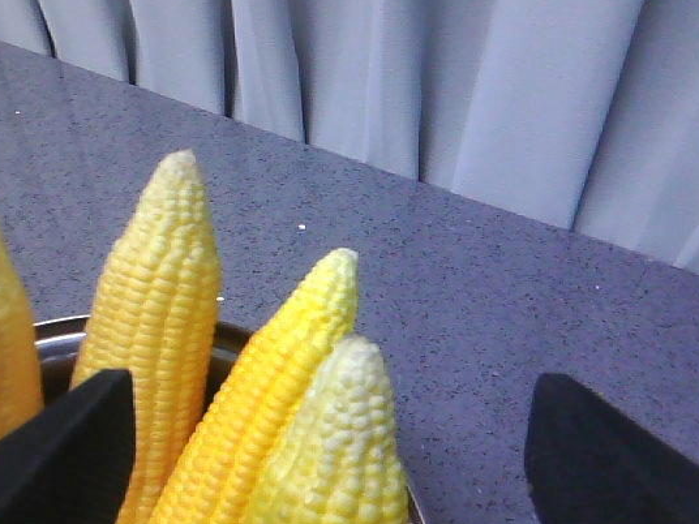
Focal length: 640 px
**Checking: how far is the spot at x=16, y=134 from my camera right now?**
61.5 centimeters

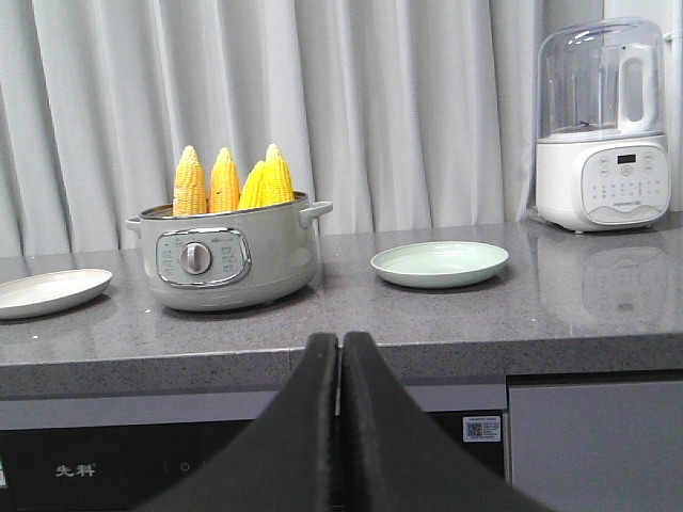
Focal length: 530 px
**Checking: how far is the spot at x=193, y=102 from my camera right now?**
116.5 centimeters

